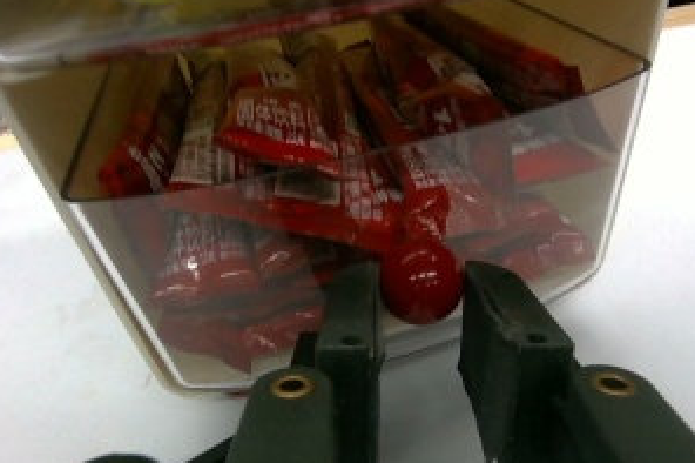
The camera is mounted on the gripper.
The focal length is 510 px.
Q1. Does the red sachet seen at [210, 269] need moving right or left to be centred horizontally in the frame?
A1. right

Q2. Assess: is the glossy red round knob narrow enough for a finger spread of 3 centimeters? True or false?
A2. True

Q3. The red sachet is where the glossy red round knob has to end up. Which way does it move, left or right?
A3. left

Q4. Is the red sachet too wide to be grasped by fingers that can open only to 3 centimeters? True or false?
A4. False

